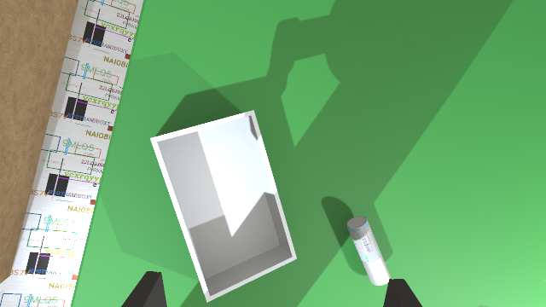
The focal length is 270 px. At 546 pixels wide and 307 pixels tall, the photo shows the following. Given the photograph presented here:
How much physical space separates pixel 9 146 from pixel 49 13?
29.5 cm

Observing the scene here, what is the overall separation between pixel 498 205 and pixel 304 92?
0.32 meters

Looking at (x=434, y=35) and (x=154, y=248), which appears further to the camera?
(x=434, y=35)

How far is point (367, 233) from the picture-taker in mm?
265

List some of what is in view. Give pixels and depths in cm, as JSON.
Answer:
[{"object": "battery", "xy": [368, 250], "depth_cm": 26.8}, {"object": "tray", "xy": [225, 201], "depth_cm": 23.5}]

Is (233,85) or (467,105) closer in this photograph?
(233,85)

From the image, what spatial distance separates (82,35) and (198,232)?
752 millimetres

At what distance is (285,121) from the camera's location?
25.5cm

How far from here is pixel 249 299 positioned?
24.9 centimetres

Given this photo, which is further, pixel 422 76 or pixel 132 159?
pixel 422 76

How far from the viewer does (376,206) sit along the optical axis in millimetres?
294

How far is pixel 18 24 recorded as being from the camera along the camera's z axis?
49.5cm

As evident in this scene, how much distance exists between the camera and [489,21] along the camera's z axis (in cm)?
34.5

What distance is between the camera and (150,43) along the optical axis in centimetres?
21.3

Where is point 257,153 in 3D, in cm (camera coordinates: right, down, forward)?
(-1.3, 0.0, 22.8)

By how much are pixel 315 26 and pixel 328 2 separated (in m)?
0.03

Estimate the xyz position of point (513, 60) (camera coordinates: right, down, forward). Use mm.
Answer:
(320, -123, 363)

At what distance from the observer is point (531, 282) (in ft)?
1.29
